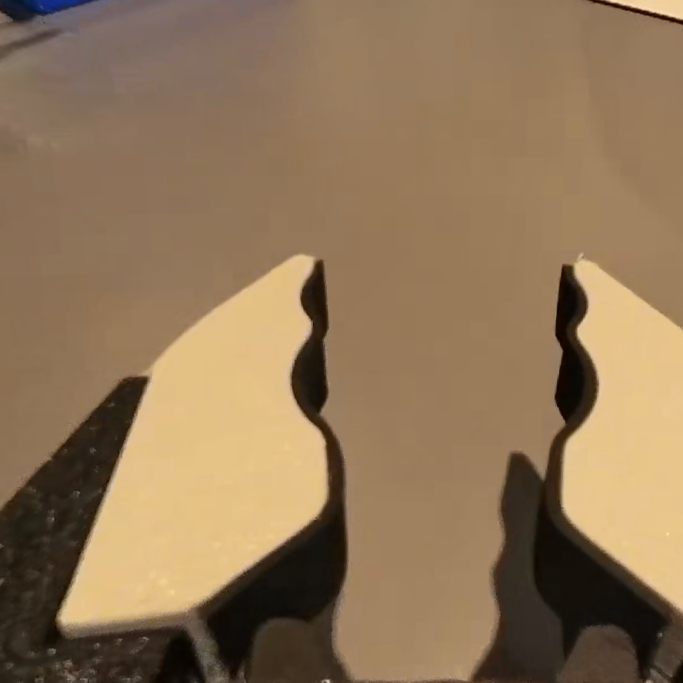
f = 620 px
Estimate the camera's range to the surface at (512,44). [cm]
The camera is 41.9 cm from the surface at (512,44).
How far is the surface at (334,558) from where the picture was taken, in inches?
3.1 in or so.
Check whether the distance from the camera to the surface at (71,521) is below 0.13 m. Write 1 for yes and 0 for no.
1
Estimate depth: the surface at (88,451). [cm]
Around 8.5 cm.
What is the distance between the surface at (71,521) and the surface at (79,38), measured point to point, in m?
0.583 m
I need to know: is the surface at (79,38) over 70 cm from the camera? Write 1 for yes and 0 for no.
0
